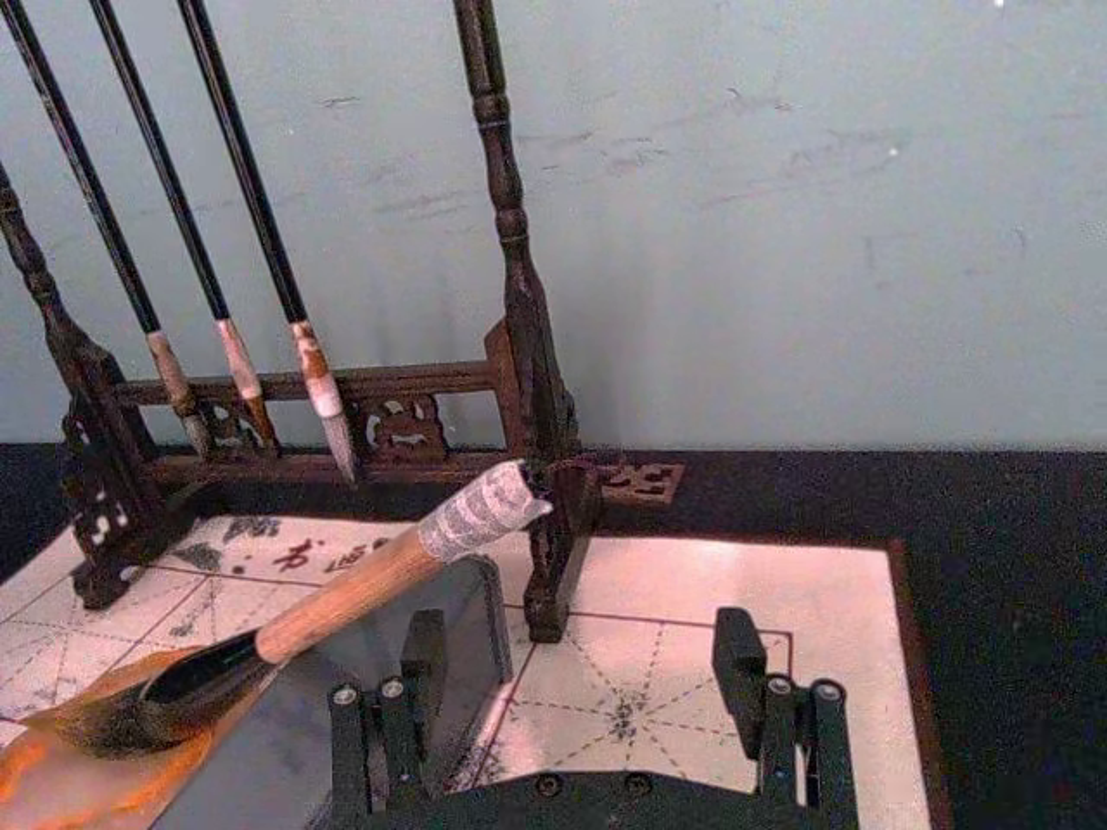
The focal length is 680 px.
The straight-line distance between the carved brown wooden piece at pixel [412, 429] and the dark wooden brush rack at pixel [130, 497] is 7.1 in.
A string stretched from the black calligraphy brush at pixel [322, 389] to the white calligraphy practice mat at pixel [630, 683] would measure 7.0 in.
